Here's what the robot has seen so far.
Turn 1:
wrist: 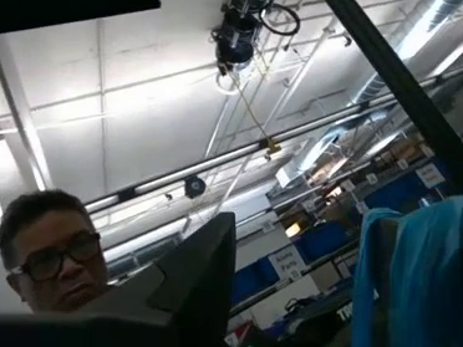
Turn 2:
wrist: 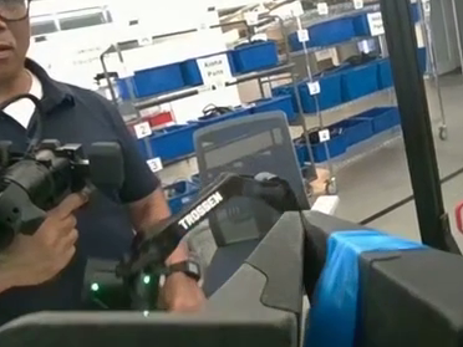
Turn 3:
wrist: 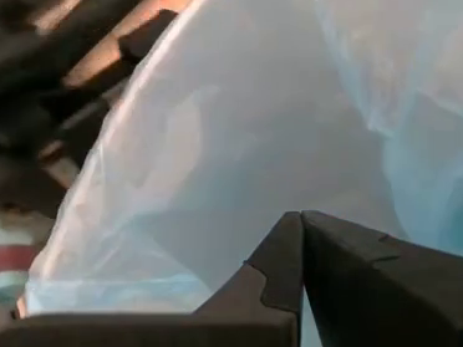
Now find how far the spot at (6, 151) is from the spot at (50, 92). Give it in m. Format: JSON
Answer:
{"estimate_m": 0.03}
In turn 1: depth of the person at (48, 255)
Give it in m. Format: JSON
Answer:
{"estimate_m": 0.73}
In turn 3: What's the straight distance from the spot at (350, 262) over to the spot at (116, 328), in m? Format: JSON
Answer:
{"estimate_m": 0.05}
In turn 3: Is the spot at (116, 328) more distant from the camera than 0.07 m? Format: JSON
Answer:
{"estimate": false}
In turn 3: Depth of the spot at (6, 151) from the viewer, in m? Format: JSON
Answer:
{"estimate_m": 0.19}
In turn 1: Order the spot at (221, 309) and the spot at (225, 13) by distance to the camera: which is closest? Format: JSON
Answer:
{"estimate": "spot at (221, 309)"}
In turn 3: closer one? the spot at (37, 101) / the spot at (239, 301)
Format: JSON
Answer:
{"estimate": "spot at (239, 301)"}
